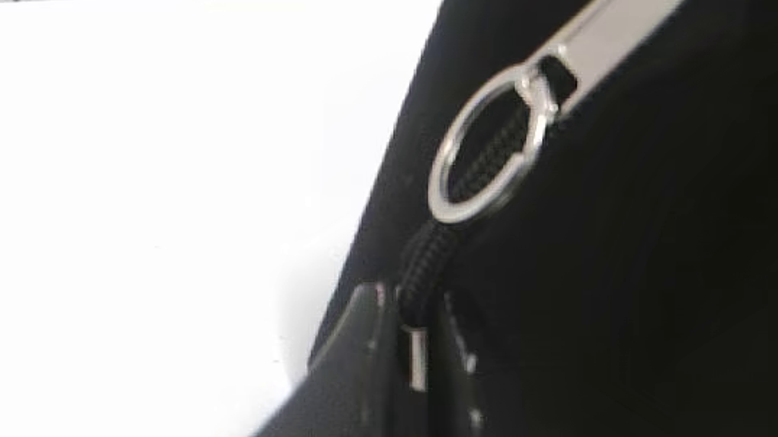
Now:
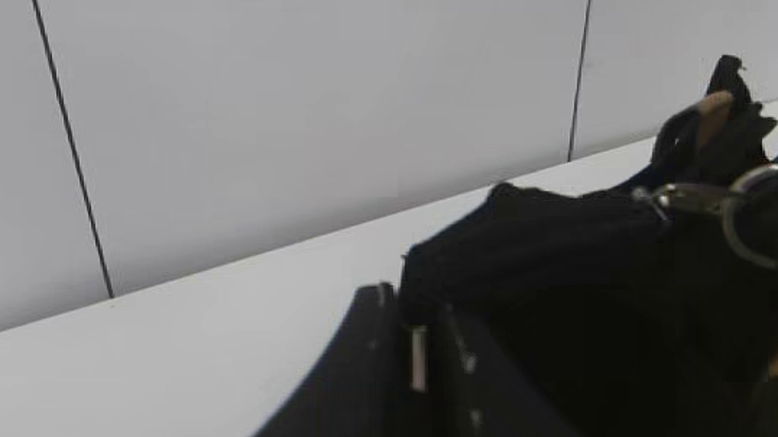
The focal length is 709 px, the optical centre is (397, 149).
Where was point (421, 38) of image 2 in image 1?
out of view
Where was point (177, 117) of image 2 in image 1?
out of view
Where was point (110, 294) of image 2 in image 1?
out of view
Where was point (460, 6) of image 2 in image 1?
out of view
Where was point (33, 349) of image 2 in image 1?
out of view
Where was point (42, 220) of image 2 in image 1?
out of view
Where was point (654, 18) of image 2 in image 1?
out of view
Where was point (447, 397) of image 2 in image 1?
on the gripper
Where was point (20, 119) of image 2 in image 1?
out of view
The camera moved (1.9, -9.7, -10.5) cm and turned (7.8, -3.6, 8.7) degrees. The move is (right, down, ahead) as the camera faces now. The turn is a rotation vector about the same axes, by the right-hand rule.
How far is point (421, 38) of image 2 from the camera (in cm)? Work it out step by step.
In image 1: out of view, so can't triangulate
Depth ≈ 53.0 cm
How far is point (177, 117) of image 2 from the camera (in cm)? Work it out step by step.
In image 1: out of view, so can't triangulate
Depth ≈ 46.4 cm
